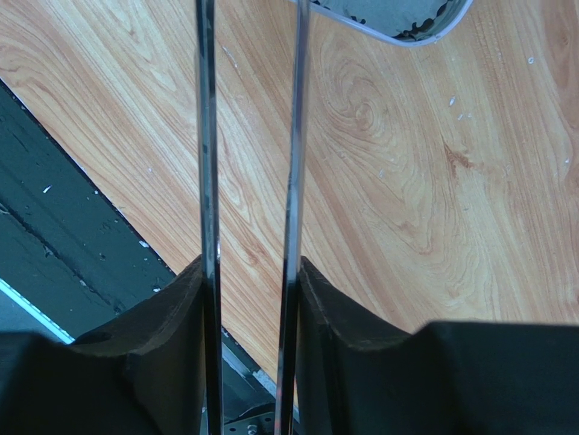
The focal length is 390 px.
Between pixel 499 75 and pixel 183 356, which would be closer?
pixel 183 356

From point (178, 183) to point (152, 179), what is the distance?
1.7 centimetres

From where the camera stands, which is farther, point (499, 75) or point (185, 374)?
point (499, 75)

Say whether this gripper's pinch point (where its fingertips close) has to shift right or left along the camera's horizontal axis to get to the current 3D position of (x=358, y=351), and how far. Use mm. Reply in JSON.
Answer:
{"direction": "right", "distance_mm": 23}

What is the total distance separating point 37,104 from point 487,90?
0.827 feet

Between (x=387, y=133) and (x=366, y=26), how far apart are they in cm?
7.9

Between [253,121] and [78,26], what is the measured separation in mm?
104

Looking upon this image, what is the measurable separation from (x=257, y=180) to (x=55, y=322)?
211 mm

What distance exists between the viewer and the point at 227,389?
362 millimetres

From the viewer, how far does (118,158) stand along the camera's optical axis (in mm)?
232

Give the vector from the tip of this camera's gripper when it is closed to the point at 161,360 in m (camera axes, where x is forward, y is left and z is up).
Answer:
(-0.094, 0.003, -0.004)

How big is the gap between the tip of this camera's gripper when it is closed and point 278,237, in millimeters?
120

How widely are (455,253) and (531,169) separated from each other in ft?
0.229

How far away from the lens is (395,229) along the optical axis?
0.876 feet

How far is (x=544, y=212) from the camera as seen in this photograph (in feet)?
0.862

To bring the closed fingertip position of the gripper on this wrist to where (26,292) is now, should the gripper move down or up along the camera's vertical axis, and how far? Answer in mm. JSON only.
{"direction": "down", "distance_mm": 42}

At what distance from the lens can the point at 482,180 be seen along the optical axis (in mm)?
249

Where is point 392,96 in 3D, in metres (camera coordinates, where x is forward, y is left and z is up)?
(0.218, -0.056, 0.066)

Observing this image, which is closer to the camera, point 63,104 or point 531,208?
point 63,104

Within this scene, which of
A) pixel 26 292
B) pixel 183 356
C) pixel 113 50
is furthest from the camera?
pixel 26 292

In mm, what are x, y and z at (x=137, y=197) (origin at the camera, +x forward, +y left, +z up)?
(247, 100, 13)

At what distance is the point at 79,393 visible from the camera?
36mm

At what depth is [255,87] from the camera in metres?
0.212

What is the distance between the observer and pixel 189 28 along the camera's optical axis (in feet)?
0.637

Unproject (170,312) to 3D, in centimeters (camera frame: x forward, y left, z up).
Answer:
(8.5, 2.7, -2.1)

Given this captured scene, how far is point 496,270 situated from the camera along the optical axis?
289 millimetres

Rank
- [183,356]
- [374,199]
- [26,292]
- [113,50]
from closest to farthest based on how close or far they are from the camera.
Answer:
[183,356] → [113,50] → [374,199] → [26,292]
